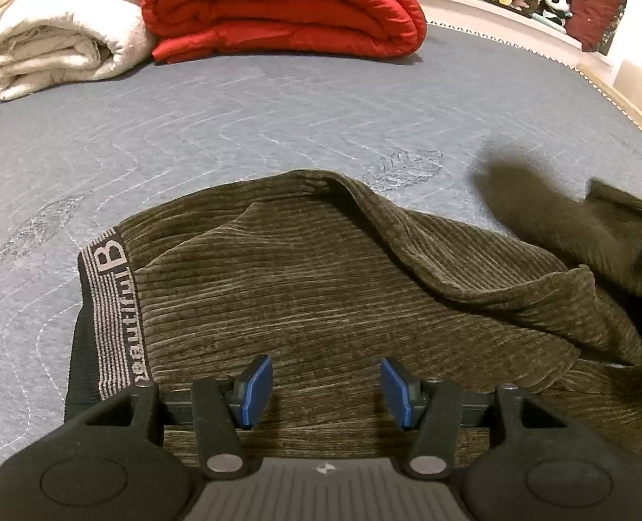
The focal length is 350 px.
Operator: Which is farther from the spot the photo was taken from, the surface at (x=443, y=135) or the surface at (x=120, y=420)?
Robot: Between the surface at (x=443, y=135) and the surface at (x=120, y=420), the object deeper in the scene is the surface at (x=443, y=135).
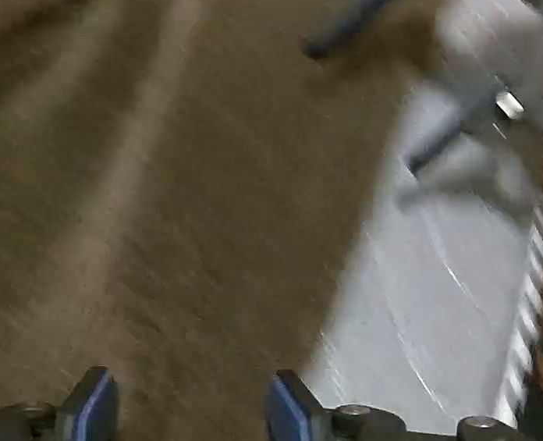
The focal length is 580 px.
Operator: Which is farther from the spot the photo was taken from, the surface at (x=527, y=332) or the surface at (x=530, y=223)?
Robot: Between the surface at (x=527, y=332) and the surface at (x=530, y=223), the object deeper in the scene is the surface at (x=530, y=223).
